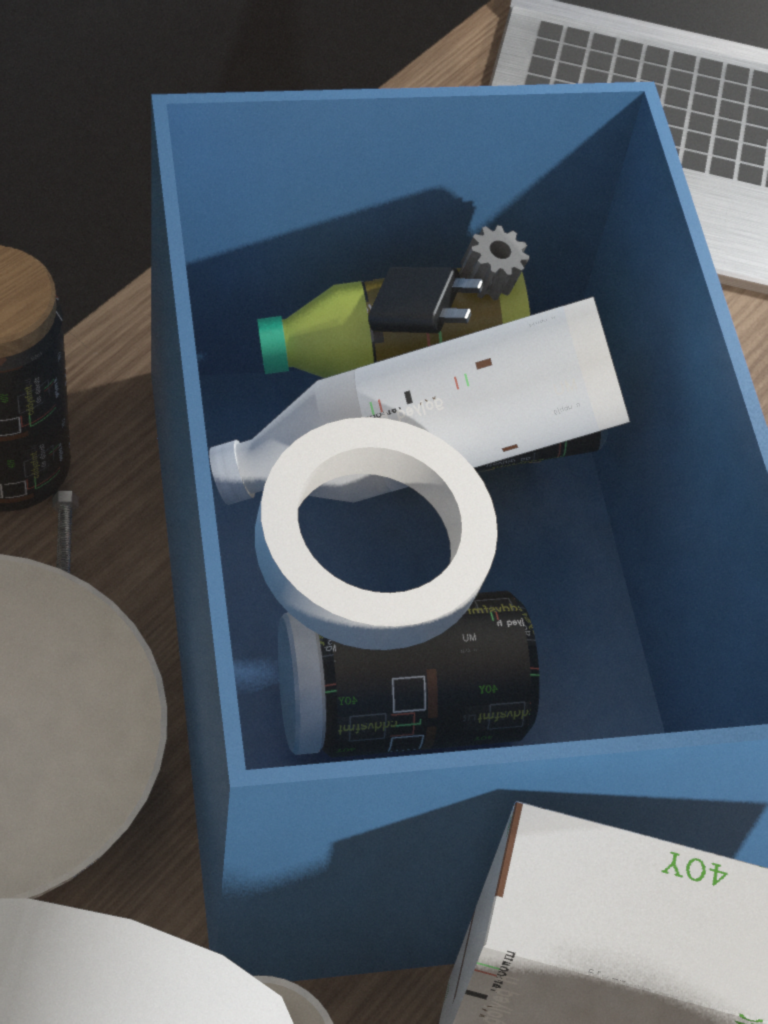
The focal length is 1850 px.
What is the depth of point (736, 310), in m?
1.176
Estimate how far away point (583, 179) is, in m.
1.007
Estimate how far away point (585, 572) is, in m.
1.047
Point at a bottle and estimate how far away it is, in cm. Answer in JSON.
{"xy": [453, 400], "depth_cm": 88.0}
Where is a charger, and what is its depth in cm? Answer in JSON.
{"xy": [420, 300], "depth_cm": 95.7}
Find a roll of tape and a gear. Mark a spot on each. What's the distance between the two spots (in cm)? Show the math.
Roll of tape: at (407, 466), depth: about 86.6 cm
Gear: at (494, 261), depth: about 96.2 cm
Offset across the image: about 11.8 cm
Depth offset = 96.2 - 86.6 = 9.6 cm
Total distance = sqrt(offset across the image^2 + depth offset^2) = sqrt(11.8^2 + 9.6^2) = 15.2 cm
